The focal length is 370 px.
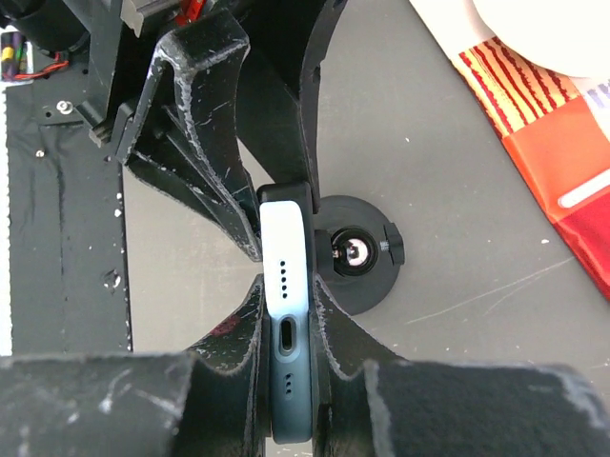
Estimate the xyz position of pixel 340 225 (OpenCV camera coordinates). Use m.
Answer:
(0.034, -0.006, 0.355)

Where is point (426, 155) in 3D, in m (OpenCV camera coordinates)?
(0.117, -0.073, 0.359)

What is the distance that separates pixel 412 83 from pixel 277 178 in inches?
9.41

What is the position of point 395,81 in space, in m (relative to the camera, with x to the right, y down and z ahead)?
(0.089, -0.148, 0.366)

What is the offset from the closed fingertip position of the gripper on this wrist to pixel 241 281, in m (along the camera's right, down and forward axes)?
(-0.057, 0.028, 0.210)

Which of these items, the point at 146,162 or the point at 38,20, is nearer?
the point at 146,162

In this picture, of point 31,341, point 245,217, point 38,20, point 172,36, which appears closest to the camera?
point 172,36

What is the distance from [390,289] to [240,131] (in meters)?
0.216

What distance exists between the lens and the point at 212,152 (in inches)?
4.98

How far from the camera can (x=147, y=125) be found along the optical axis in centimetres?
12.9

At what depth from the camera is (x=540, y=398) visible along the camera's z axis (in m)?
0.032

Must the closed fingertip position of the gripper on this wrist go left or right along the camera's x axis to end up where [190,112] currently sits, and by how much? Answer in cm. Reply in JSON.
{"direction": "left", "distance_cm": 2.8}

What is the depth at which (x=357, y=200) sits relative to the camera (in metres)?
0.356

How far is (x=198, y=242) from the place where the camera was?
14.33 inches

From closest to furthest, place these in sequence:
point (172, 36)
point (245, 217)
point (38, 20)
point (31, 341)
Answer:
point (172, 36) → point (245, 217) → point (38, 20) → point (31, 341)

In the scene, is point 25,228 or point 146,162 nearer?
point 146,162

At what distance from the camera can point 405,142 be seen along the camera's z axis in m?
0.361

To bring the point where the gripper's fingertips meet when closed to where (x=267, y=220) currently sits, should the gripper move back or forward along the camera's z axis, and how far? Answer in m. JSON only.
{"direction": "back", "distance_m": 0.044}

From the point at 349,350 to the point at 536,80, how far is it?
0.386m

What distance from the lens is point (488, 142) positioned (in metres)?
0.357

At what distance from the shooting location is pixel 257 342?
8.6cm

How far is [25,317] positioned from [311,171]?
1.146 feet

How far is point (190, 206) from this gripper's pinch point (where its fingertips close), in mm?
69

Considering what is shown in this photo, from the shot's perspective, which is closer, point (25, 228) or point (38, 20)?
point (38, 20)

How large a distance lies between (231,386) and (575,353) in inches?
15.81

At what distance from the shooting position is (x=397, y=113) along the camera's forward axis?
0.364 meters

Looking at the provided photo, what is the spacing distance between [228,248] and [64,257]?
0.163 meters
